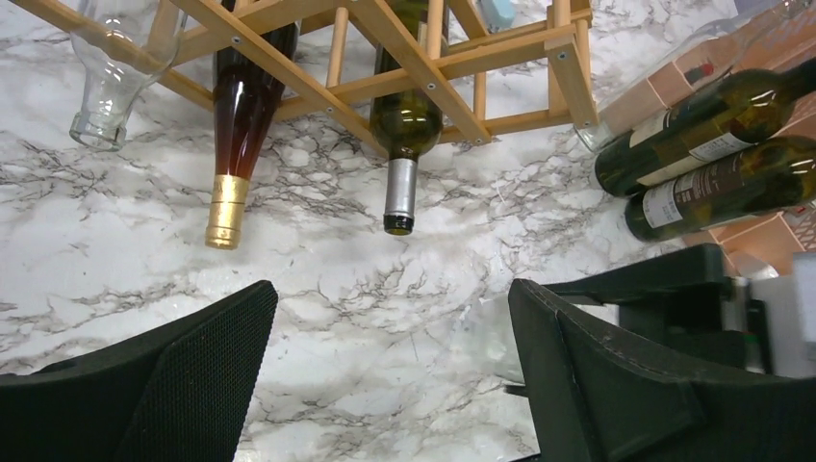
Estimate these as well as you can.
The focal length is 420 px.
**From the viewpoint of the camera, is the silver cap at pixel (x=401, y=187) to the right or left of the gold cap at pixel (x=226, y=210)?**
right

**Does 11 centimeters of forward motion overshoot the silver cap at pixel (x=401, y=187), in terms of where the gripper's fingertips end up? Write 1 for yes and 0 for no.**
0

